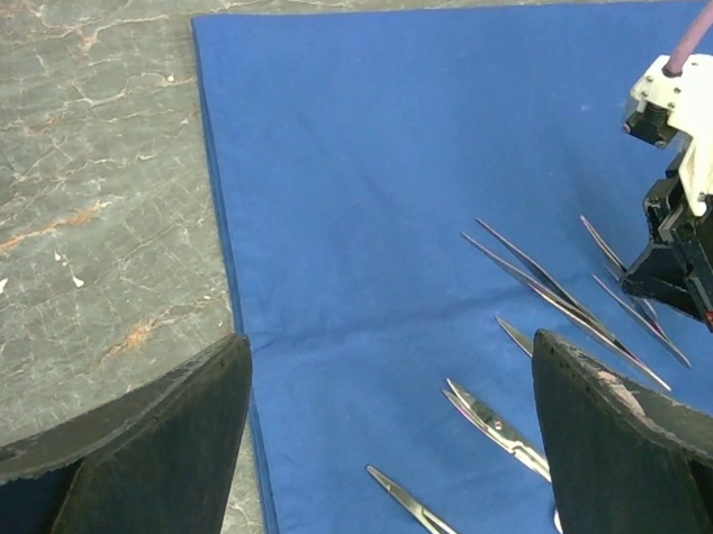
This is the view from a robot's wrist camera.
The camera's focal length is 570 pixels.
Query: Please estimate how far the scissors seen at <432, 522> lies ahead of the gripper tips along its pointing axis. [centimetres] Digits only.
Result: 2.4
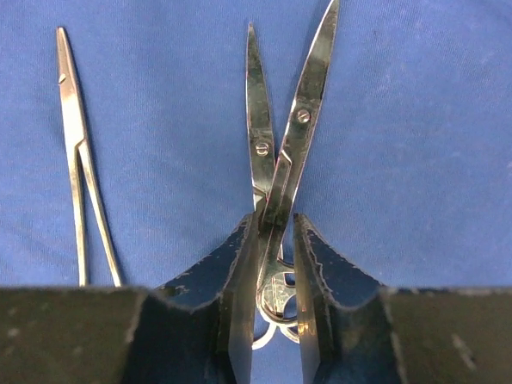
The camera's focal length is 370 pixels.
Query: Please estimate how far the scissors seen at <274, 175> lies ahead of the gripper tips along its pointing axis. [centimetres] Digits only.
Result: 1.4
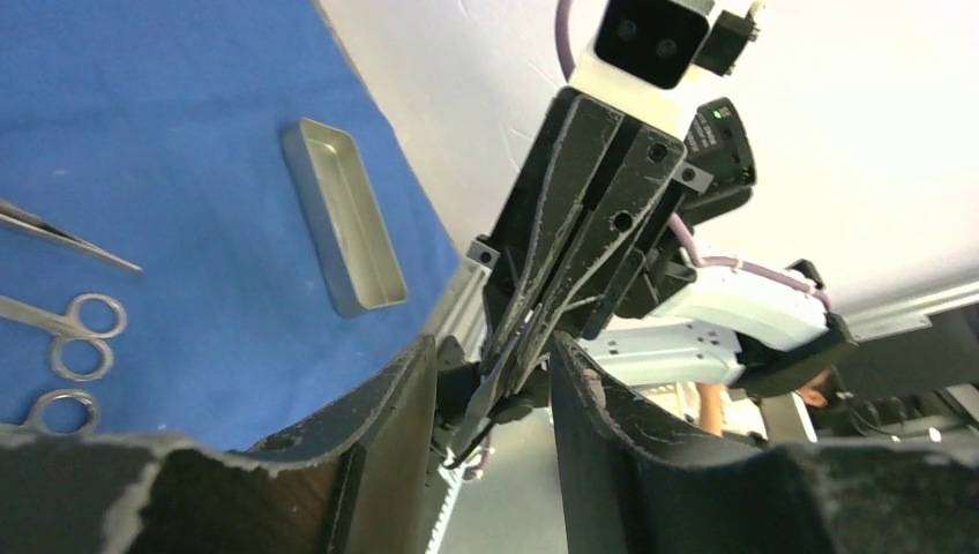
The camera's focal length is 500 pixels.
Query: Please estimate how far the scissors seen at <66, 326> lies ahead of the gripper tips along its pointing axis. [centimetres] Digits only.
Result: 7.3
